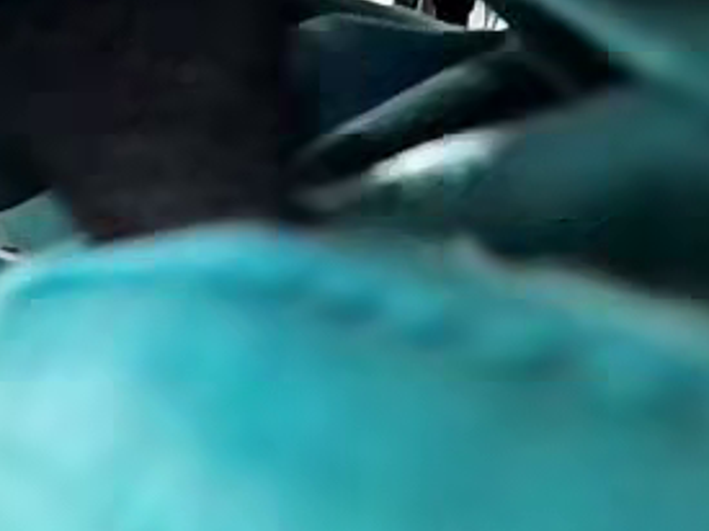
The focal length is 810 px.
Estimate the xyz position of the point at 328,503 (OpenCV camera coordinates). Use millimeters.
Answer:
(-2, 20, 71)

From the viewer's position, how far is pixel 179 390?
7.0 centimetres

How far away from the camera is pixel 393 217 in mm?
74

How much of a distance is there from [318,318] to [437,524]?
2.3 centimetres

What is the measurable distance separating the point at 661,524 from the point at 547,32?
42 mm

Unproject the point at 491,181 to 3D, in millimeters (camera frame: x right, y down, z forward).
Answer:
(11, -7, 68)

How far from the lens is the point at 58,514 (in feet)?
0.211

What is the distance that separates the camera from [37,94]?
0.065 m

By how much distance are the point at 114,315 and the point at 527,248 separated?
0.038 metres

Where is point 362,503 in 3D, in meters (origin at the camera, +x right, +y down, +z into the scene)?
(0.001, 0.022, 0.076)

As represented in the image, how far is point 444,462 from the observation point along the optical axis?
0.068 metres

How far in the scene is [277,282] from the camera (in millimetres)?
73

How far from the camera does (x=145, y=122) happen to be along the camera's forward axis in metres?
0.066

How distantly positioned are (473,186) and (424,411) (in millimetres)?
19

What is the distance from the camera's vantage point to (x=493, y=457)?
7.1 cm

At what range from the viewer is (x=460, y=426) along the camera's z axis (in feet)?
0.221

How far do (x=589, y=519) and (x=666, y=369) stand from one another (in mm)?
18
